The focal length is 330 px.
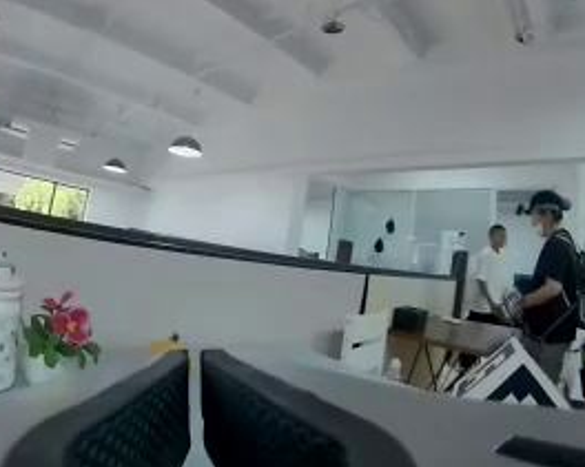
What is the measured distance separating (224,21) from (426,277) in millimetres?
3441

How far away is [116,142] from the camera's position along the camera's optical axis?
5060mm

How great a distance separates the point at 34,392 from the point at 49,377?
3.4 centimetres

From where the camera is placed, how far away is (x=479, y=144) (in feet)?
11.04

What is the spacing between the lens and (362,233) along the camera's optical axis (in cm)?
567.4

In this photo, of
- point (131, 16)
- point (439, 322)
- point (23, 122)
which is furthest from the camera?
point (23, 122)

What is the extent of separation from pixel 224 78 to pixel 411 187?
130.54 inches

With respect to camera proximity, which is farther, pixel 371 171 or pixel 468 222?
pixel 468 222

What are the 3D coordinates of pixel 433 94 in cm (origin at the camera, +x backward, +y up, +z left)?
(-369.4, 151.8, -166.4)

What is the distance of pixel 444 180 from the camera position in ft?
15.75

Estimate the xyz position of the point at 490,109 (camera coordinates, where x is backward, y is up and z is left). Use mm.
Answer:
(-3317, 1196, -2114)

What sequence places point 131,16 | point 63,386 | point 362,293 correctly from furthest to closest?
point 131,16 → point 362,293 → point 63,386

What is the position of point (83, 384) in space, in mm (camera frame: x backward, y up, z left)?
(-445, -254, 314)

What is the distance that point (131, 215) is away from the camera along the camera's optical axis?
5.22 m

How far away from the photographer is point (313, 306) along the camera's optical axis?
1.21 meters

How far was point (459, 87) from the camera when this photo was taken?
3513 mm

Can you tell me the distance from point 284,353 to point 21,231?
0.75 meters

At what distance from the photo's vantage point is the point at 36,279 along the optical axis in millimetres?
498

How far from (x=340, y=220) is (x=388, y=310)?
163.77 inches

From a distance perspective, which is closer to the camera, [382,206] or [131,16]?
[131,16]

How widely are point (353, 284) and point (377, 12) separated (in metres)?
2.76

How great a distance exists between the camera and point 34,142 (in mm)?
3988

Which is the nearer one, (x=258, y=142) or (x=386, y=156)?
(x=386, y=156)
